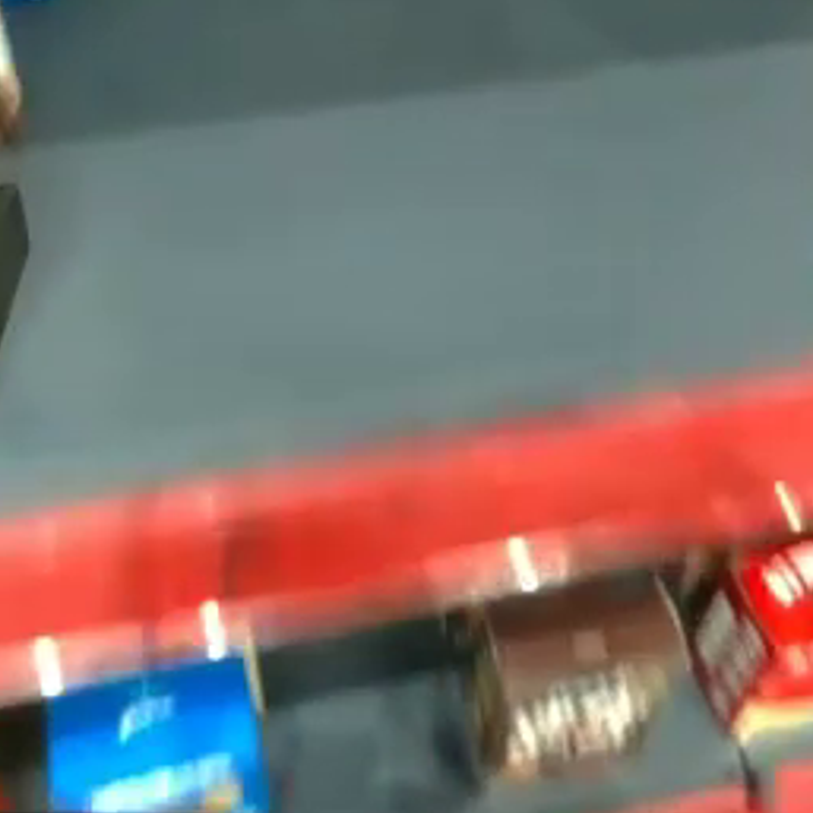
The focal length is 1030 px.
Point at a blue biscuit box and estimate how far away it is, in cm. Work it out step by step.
Pixel: (159, 754)
Opposite edges: (52, 737), (257, 737)
Apparent size = 257 - 52 = 205 px
Real size ≈ 8.6 cm
Distance = focal length × real size / apparent size = 1030 × 8.6 / 205 = 43.2 cm
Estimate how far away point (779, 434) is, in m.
0.26
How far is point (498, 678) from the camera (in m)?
0.44
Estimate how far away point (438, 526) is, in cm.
24.7
